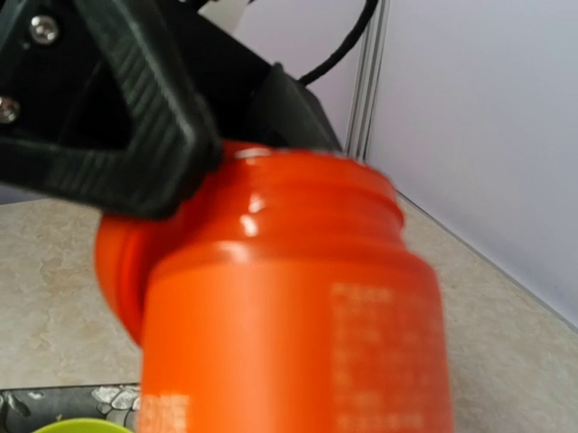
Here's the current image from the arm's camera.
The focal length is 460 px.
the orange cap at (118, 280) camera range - 7.7 cm.
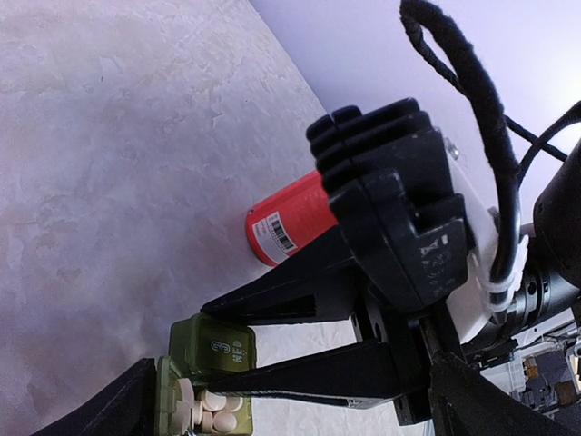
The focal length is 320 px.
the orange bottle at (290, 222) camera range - 20.7 cm.
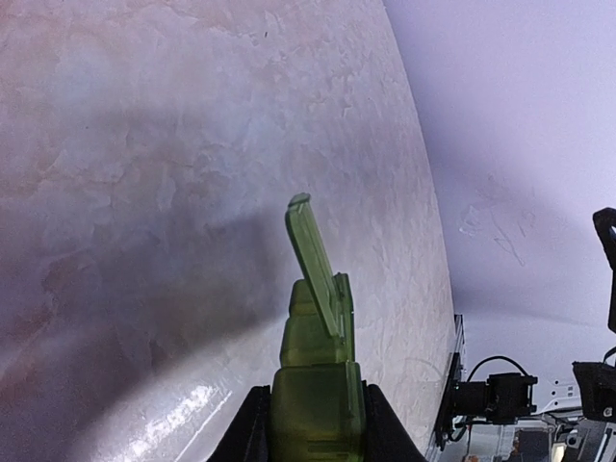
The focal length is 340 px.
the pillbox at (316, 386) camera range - 8.0 cm.
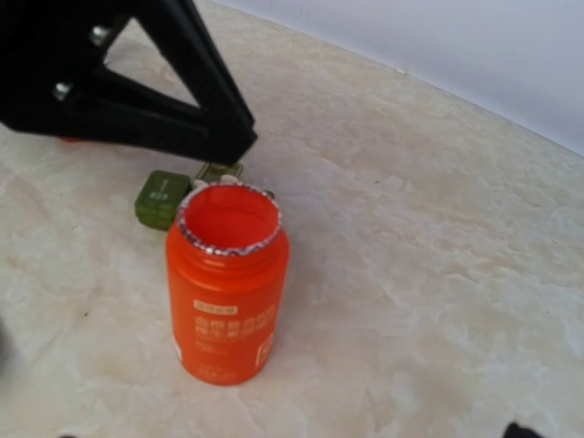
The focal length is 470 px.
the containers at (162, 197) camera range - 29.8 cm.
